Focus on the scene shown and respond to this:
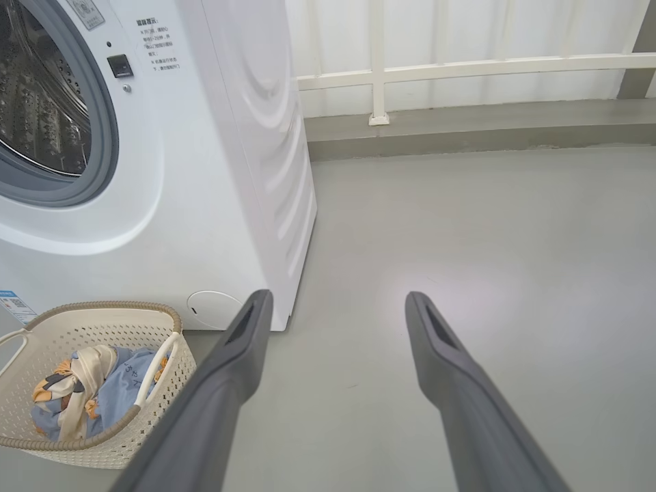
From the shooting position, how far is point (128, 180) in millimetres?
448

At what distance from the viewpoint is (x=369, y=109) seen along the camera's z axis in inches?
49.40

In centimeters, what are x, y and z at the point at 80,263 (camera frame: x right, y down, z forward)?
(-39.8, 2.8, 53.9)

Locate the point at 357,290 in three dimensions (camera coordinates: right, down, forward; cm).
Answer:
(6.0, 9.0, 68.6)

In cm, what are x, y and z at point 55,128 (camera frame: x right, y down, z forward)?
(-45.0, -19.4, 54.5)

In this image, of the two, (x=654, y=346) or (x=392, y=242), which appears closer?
(x=654, y=346)

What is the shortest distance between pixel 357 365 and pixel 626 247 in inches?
24.14

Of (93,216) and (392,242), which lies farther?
(392,242)

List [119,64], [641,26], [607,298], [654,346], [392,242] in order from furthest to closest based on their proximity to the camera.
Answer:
[641,26] → [392,242] → [607,298] → [654,346] → [119,64]

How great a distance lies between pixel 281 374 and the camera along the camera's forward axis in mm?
559

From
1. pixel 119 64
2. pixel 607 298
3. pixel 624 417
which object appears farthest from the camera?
pixel 607 298

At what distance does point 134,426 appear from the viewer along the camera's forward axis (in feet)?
1.300

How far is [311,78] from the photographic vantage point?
3.780 ft

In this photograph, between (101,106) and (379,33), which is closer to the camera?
(101,106)

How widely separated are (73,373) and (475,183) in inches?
38.55

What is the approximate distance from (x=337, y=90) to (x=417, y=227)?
68.8cm

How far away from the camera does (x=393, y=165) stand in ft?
3.636

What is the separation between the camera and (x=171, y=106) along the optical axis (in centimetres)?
36.0

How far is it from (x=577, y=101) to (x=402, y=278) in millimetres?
1036

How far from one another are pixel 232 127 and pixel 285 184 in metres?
0.221

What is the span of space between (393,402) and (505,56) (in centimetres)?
111.0

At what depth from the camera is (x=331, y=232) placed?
33.62 inches

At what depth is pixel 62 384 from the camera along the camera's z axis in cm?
46.7
